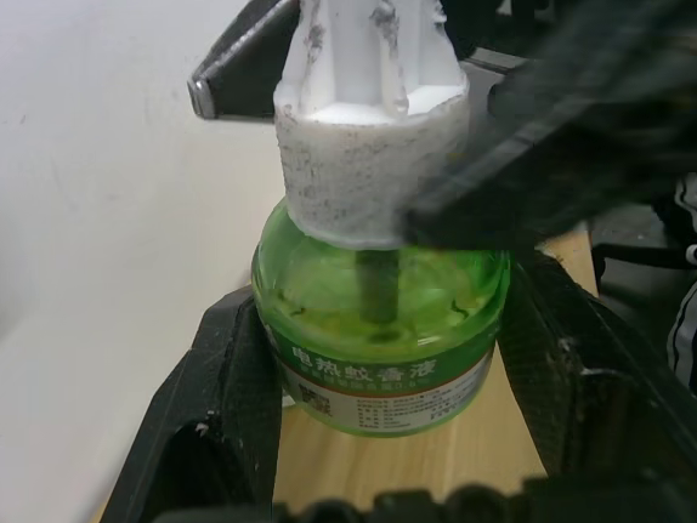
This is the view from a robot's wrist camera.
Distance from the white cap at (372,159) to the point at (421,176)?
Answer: 0.3 inches
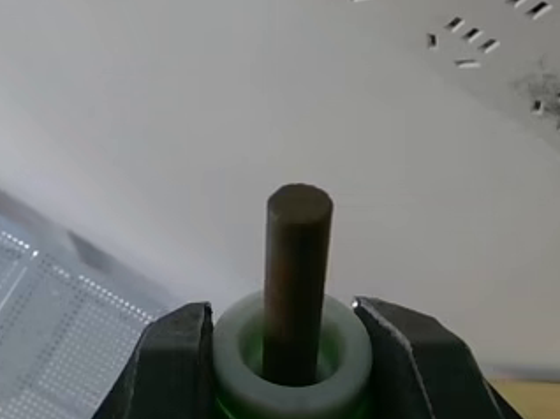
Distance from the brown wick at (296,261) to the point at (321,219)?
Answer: 0.2 inches
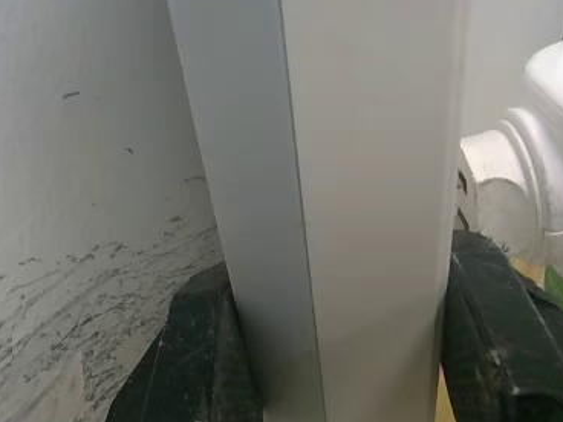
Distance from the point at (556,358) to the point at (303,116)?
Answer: 1.4 inches
